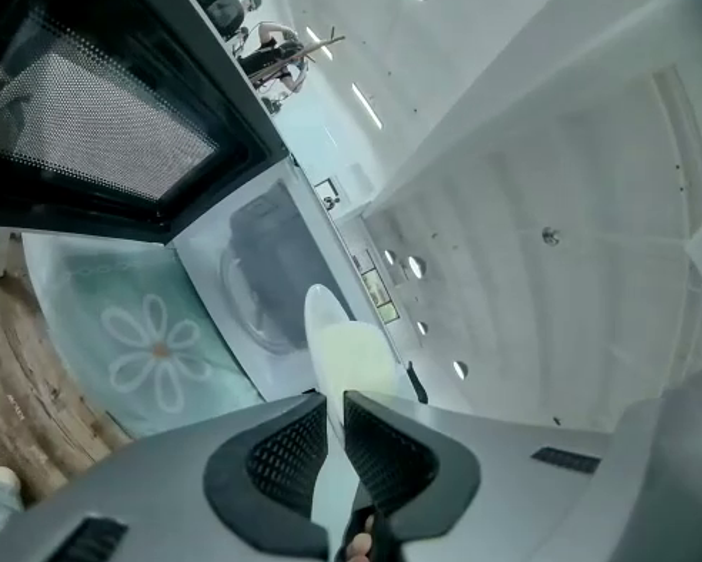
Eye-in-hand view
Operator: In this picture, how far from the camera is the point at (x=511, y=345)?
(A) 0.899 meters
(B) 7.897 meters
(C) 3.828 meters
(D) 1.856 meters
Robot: C
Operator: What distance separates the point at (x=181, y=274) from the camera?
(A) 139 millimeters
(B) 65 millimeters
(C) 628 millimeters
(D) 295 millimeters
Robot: D
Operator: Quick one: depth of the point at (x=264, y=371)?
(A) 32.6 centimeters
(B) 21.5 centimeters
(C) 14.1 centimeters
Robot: A
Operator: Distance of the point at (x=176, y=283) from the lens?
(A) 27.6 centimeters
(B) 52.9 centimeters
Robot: A
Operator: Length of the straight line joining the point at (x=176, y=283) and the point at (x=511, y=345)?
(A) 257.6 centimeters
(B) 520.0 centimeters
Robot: B
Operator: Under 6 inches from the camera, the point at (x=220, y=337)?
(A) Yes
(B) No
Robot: B
